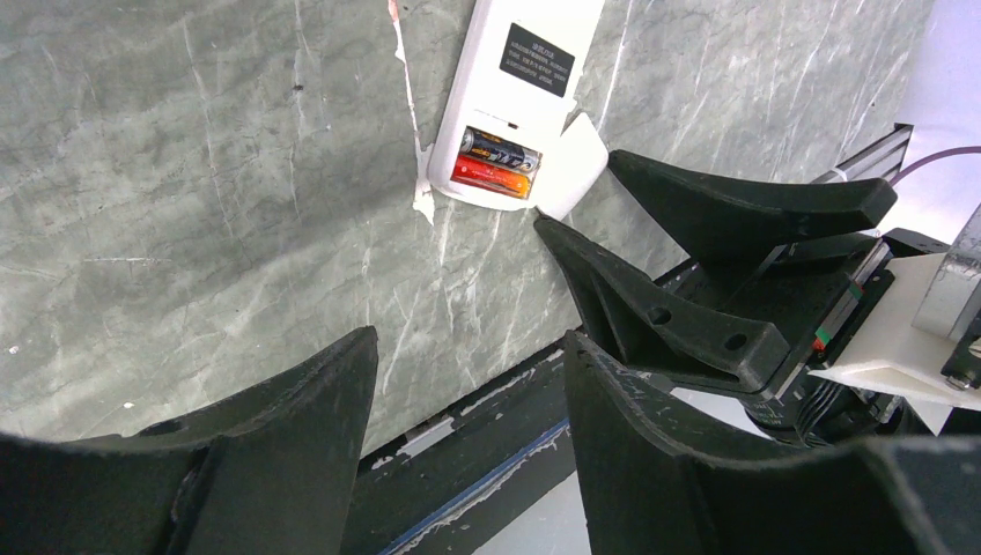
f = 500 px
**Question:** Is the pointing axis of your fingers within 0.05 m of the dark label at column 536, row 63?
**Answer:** Yes.

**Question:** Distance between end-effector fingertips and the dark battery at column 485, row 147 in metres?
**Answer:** My estimate: 0.086 m.

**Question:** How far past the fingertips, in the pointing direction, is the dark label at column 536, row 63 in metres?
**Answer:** 0.108 m ahead.

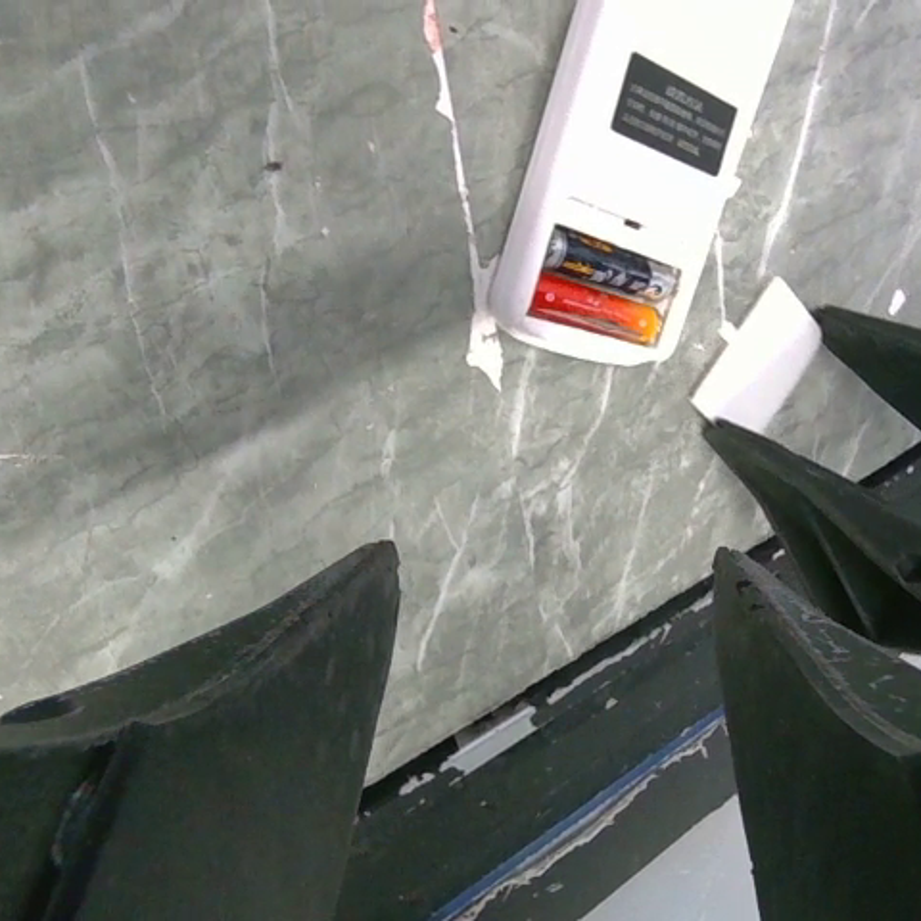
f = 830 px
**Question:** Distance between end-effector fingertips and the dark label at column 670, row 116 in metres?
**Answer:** My estimate: 0.110 m.

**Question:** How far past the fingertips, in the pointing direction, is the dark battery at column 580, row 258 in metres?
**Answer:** 0.081 m ahead.

